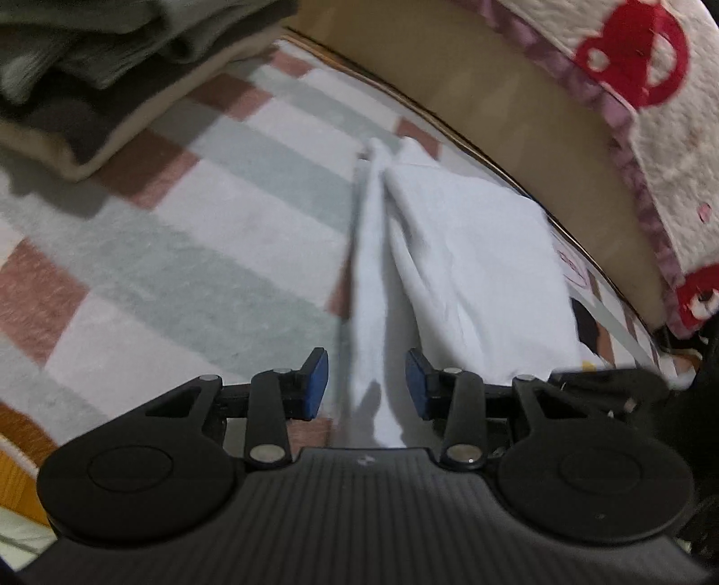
Q: In terms of distance to the camera, which is greater: the surface at (156,274) or the surface at (414,452)?
A: the surface at (156,274)
Q: In terms of distance to the camera, which is greater: the surface at (401,462) or the surface at (264,49)?
A: the surface at (264,49)
Q: In terms of distance to the camera, which is greater: the surface at (530,419) or the surface at (600,114)?
A: the surface at (600,114)
Q: How far away from the viewer does the surface at (280,325) sit? A rough figure will do. Spell it out.
A: two hundred one millimetres
Q: distance between the surface at (401,462) and the surface at (280,325)? A rough figure will do. Spell it out.
A: one hundred fifty-one millimetres
Q: Estimate the real-world distance between the surface at (600,114) and the surface at (414,452). A rough figure will do. Spell it out.
A: five hundred forty-nine millimetres
Q: What's the 3D distance the surface at (264,49) to the surface at (530,419)? A rough figure will do. Spell it out.
A: four hundred seventy millimetres
